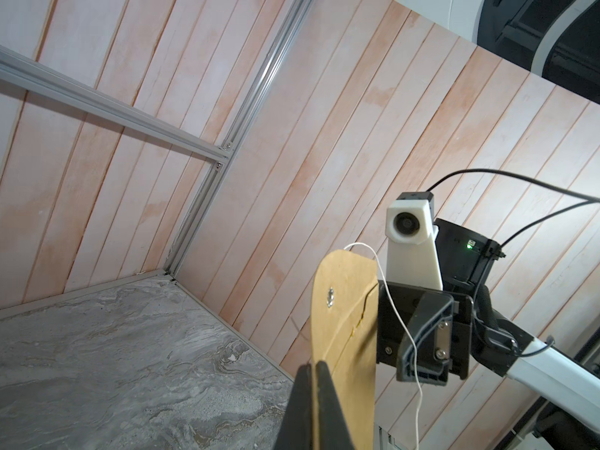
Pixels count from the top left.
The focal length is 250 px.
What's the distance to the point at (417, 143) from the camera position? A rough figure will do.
The depth is 65 cm.
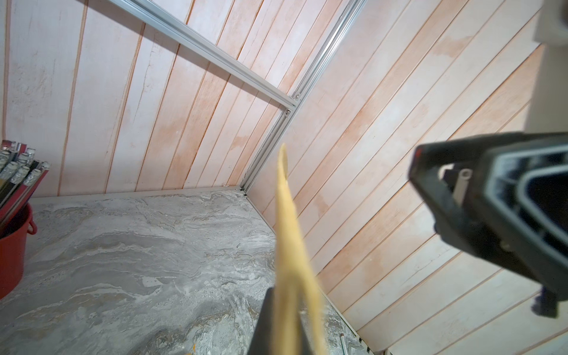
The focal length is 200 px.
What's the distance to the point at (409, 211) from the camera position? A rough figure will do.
The depth is 59 cm.
